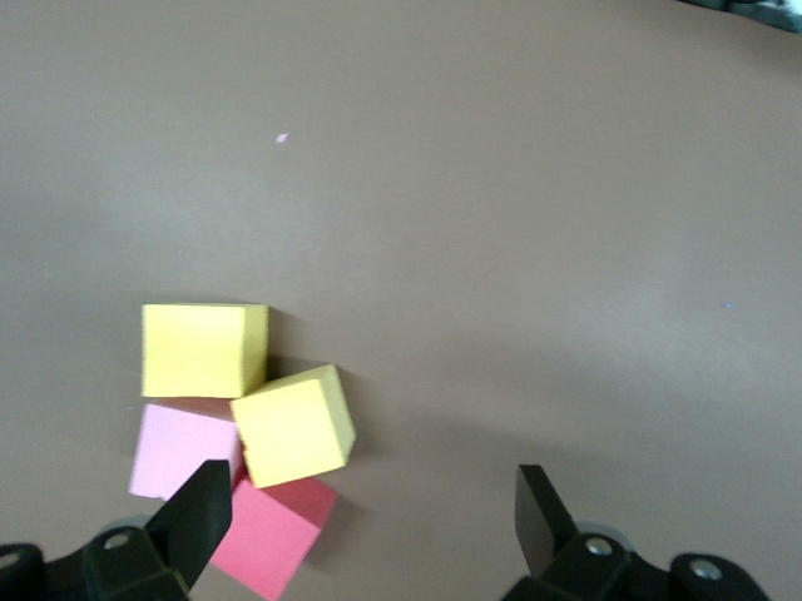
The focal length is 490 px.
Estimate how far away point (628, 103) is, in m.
0.365
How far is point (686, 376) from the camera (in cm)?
37.0
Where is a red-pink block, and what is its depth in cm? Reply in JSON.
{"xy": [280, 520], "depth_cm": 31.3}
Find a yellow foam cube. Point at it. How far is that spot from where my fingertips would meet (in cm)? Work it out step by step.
Where the fingertips would meet: pixel (374, 489), depth ≈ 16.4 cm
Yellow foam cube: pixel (202, 349), depth ≈ 31.1 cm
Ahead = object depth - fingertip depth = 31.1 - 16.4 = 14.7 cm
Right of the fingertips ≈ -12.0 cm
Down from the fingertips ≈ -3.4 cm
Straight-line distance = √(ahead² + right² + down²) = √(14.7² + (-12.0)² + (-3.4)²) = 19.3 cm
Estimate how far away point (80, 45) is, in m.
0.362
